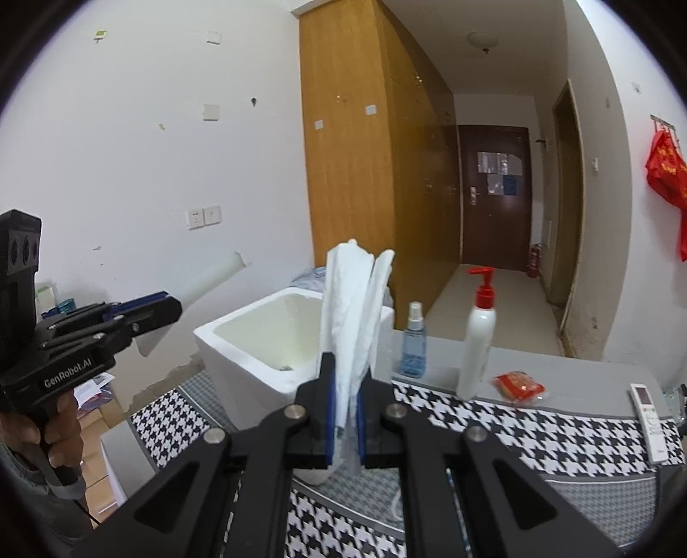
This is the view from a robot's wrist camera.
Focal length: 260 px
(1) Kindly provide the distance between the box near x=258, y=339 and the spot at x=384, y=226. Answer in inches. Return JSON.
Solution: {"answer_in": 47.8}
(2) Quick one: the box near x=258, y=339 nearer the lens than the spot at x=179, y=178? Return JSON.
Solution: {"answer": true}
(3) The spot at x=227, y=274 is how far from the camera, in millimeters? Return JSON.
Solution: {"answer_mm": 184}
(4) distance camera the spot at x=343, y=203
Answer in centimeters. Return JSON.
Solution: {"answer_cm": 151.9}
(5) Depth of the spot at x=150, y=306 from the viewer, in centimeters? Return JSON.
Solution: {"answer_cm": 13.9}
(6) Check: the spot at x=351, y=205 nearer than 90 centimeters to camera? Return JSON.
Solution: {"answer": false}
